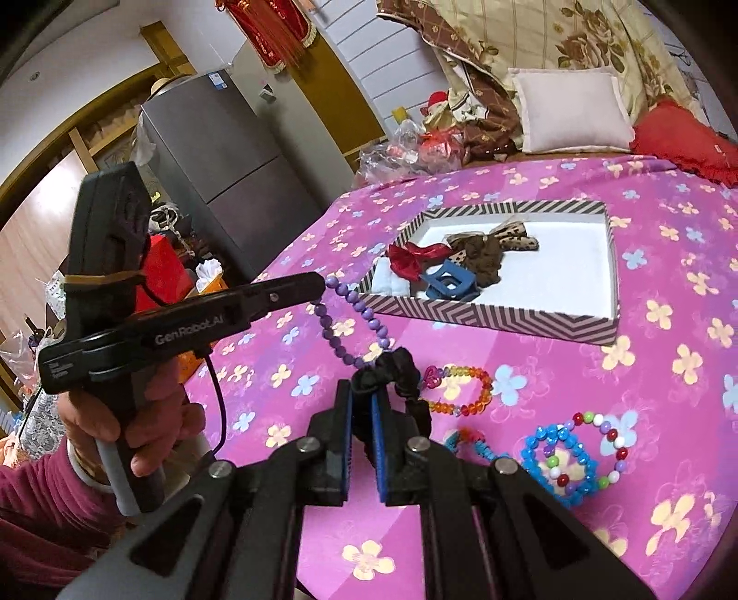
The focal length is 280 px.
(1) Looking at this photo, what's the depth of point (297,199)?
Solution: 149 centimeters
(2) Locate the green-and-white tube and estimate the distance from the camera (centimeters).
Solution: green-and-white tube not found
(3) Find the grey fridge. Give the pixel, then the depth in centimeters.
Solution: (221,153), 114 centimeters
